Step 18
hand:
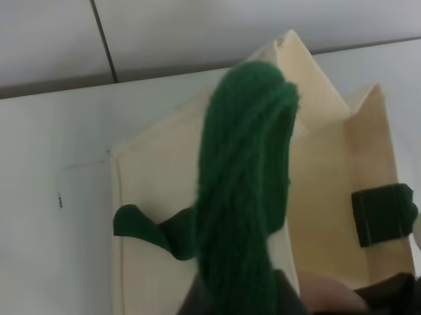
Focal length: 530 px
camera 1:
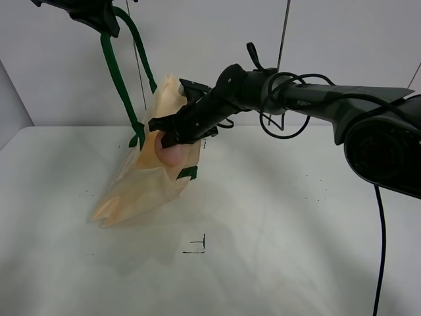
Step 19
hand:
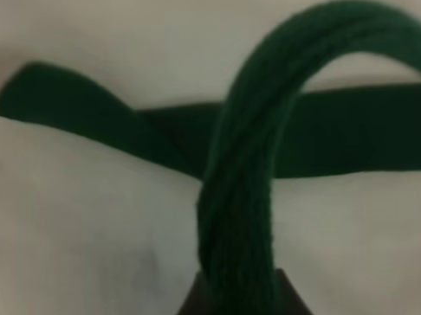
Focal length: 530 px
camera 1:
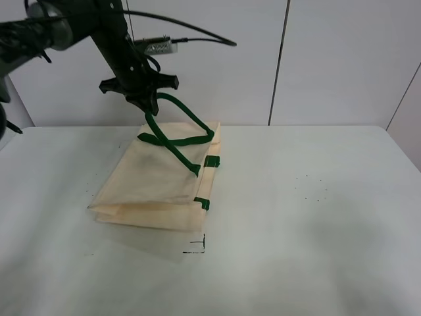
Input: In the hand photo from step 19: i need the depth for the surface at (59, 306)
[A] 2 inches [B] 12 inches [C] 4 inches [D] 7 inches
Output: [B]
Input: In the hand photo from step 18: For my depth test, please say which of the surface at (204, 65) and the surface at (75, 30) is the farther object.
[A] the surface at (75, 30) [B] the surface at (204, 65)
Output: [B]
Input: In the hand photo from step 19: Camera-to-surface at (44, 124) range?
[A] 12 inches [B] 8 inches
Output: [A]
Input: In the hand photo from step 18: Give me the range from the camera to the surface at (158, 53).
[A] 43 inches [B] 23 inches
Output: [B]
